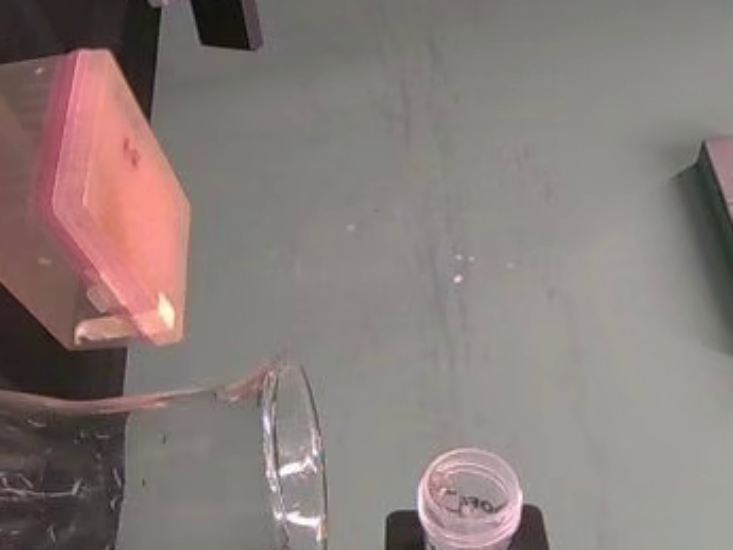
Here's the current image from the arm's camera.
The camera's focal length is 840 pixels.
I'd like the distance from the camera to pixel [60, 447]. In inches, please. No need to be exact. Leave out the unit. 6
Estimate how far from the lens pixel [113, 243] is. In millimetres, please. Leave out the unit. 345
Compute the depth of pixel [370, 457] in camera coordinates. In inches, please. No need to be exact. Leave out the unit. 32
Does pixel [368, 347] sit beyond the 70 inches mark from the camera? no
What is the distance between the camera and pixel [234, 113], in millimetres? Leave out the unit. 1031
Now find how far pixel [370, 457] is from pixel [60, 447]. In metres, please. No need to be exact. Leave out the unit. 0.67
